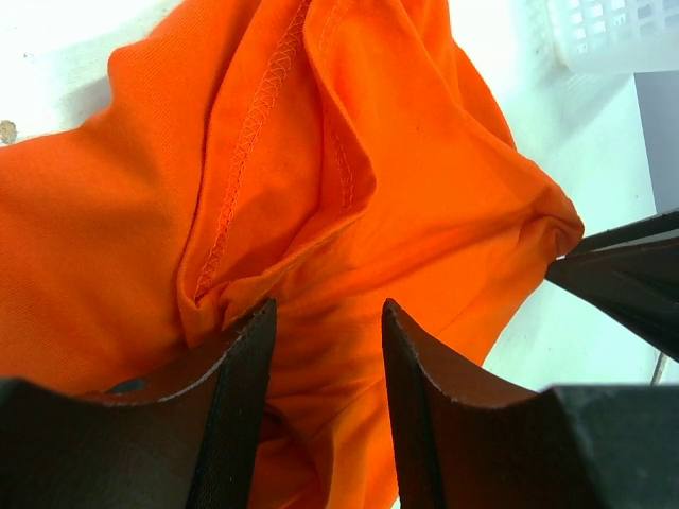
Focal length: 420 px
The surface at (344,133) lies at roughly fifteen centimetres from the camera.
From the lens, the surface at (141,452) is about five centimetres away.
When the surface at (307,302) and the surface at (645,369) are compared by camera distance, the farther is the surface at (645,369).
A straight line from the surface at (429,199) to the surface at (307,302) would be eight centimetres long.
